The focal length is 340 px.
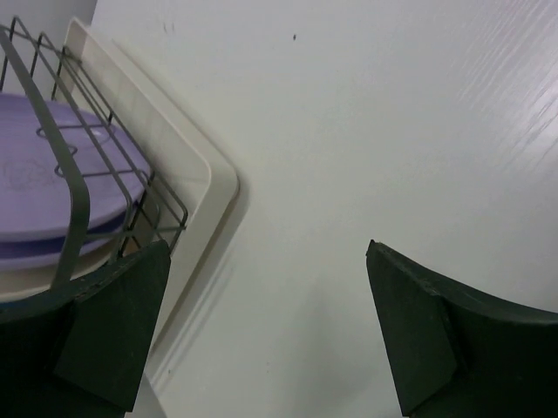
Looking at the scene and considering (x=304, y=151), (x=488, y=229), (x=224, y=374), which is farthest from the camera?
(x=224, y=374)

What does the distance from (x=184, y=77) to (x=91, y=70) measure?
0.214 meters

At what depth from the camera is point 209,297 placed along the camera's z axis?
12.61 inches

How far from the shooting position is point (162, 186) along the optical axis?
0.335 m

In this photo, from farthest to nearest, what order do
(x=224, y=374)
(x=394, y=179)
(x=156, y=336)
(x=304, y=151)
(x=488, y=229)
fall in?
(x=156, y=336) > (x=224, y=374) > (x=304, y=151) > (x=394, y=179) > (x=488, y=229)

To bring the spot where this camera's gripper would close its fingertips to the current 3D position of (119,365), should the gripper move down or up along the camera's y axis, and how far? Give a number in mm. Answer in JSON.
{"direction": "down", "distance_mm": 30}

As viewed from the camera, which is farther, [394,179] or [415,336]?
[394,179]

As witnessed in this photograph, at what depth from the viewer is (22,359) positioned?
0.066 meters

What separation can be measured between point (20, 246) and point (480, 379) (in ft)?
0.921

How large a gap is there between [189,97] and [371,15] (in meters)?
0.193

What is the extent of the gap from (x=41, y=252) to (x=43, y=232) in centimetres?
1.7

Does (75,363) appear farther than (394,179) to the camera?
No

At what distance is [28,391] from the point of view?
6.9 centimetres

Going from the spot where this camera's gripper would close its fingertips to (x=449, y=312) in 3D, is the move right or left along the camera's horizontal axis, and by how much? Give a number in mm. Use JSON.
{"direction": "right", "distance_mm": 45}

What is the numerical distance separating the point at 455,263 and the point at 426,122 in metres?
0.083

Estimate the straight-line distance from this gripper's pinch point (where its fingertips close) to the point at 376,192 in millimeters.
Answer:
102

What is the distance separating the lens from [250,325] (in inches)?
11.34

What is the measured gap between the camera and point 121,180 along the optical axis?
0.308m

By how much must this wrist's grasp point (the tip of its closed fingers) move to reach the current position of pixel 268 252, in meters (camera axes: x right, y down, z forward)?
(-0.005, 0.017, 0.127)

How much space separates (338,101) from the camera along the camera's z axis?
0.237 meters

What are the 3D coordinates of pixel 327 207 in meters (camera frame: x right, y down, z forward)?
(0.032, -0.001, 0.242)

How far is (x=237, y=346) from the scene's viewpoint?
11.72 inches

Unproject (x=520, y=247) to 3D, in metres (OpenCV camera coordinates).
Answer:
(0.121, 0.020, 0.172)

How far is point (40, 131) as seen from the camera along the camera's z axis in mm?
330

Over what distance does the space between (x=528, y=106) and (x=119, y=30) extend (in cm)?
45.9

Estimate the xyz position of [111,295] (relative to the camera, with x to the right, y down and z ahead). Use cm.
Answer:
(-5.1, 2.6, 10.0)

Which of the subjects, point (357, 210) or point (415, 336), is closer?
point (415, 336)
